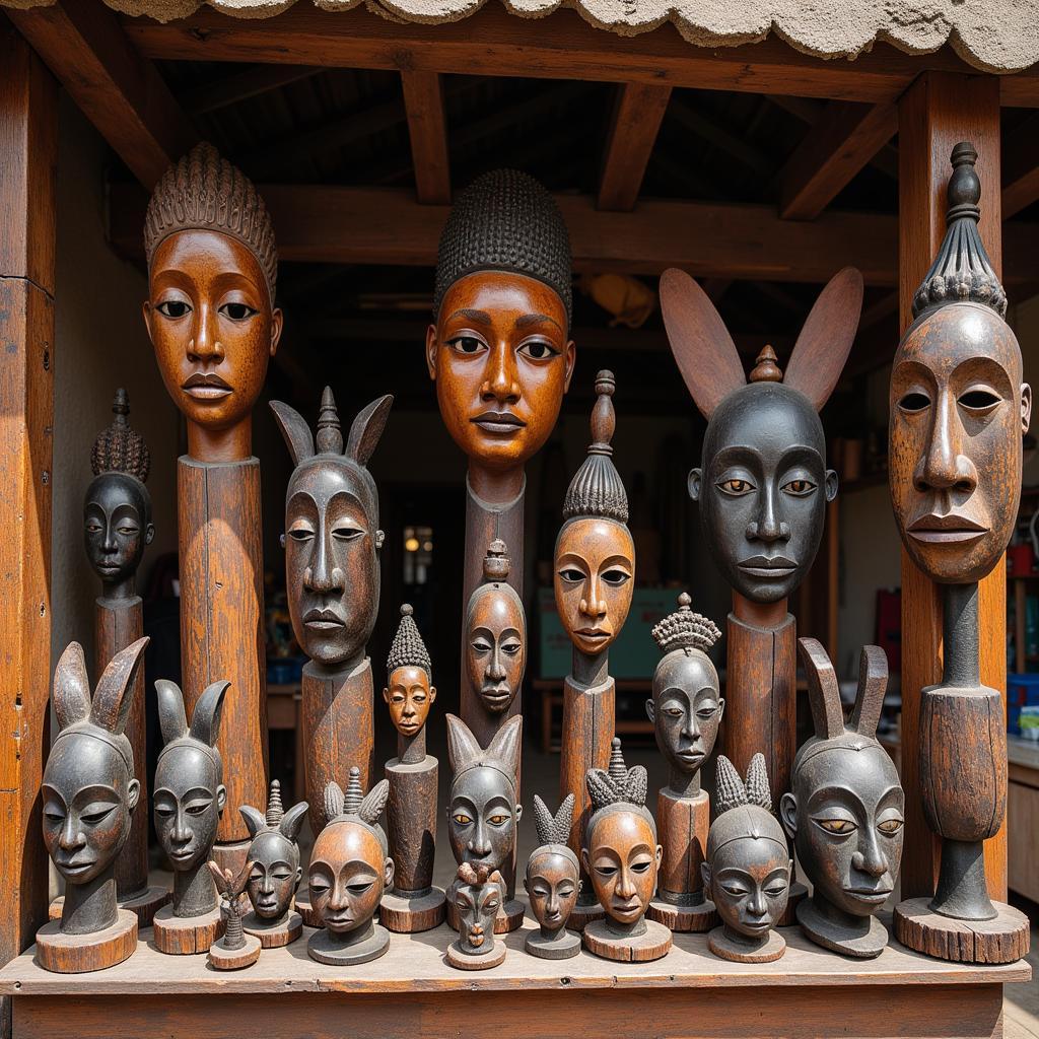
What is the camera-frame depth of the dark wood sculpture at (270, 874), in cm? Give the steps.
Opposite edges: (275, 780), (267, 948)
True size across the view ~ 38.3 cm
Size in pixels = sqrt((275 - 267)**2 + (948 - 780)**2) = 168 px
Focal length ~ 830 px
Depth = focal length * true size / size in pixels = 830 * 38.3 / 168 = 189.2 cm
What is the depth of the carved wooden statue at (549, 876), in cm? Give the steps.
Opposite edges: (565, 797), (565, 959)
True size across the view ~ 36.0 cm
Size in pixels = 959 - 797 = 162 px
Depth = focal length * true size / size in pixels = 830 * 36.0 / 162 = 184.4 cm
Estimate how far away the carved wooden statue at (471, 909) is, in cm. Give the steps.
Opposite edges: (475, 864), (475, 970)
True size across the view ~ 23.1 cm
Size in pixels = 970 - 864 = 106 px
Depth = focal length * true size / size in pixels = 830 * 23.1 / 106 = 180.9 cm
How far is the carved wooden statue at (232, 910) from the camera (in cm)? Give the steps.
Opposite edges: (246, 863), (245, 968)
True size across the view ~ 22.9 cm
Size in pixels = sqrt((246 - 245)**2 + (968 - 863)**2) = 105 px
Depth = focal length * true size / size in pixels = 830 * 22.9 / 105 = 181.0 cm
